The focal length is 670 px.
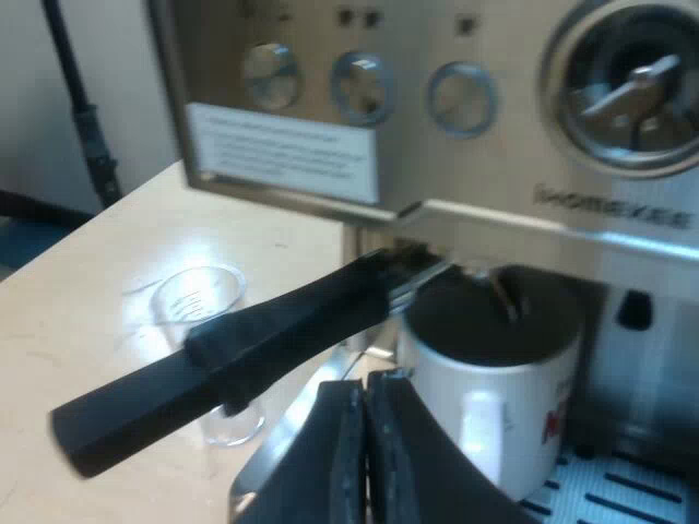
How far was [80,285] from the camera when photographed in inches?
23.13

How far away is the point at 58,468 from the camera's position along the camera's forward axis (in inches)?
16.93

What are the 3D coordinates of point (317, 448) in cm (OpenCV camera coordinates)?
(-0.6, 2.3, 8.9)

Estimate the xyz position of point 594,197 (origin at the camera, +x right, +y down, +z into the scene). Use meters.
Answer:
(0.063, -0.021, 0.178)

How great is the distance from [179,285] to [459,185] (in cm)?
24.8

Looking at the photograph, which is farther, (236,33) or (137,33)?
(137,33)

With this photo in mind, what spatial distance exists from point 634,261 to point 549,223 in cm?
2.4

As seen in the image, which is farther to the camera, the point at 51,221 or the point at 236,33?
the point at 51,221

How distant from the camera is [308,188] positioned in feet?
0.732

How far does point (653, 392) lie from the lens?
33.2cm

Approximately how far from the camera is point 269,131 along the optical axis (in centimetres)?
21.7

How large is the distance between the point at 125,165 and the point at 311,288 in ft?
4.657

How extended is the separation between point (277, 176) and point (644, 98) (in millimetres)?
116

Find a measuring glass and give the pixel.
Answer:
(202,306)

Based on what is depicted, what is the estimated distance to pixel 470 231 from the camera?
0.664 feet

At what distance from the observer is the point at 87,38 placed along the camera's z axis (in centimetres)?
135.6

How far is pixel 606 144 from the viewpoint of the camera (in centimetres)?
17.0

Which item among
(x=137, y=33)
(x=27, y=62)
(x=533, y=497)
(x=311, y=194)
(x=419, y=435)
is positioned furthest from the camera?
(x=27, y=62)
